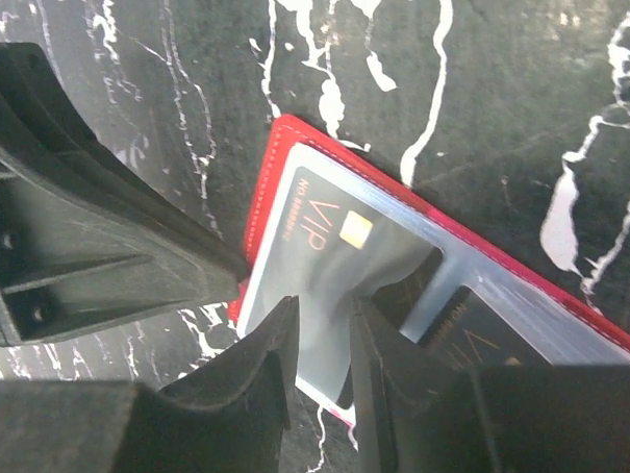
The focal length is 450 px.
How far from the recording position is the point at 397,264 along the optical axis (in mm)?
145

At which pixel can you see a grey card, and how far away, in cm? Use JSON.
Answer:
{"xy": [325, 235], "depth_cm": 15.9}

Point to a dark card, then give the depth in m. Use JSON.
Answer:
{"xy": [477, 324], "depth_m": 0.135}

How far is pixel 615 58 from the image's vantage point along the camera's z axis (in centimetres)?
9.5

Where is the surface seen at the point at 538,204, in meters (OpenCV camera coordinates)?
(0.058, -0.008, 0.114)

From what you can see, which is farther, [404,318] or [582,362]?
[404,318]

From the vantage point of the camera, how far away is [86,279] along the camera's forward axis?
6.56 inches

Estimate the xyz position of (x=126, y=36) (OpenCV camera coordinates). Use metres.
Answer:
(-0.077, -0.082, 0.189)

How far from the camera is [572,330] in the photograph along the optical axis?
119mm

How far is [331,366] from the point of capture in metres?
0.18

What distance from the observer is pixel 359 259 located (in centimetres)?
15.4

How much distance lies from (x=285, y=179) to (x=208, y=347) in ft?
0.39

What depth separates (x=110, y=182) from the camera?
17.8 centimetres

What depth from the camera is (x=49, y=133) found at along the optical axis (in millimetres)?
170

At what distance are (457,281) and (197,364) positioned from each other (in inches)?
6.64

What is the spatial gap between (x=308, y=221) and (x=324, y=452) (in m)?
0.12

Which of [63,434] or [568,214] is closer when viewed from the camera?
[63,434]

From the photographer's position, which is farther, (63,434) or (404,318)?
(404,318)

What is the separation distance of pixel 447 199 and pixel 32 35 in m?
0.23
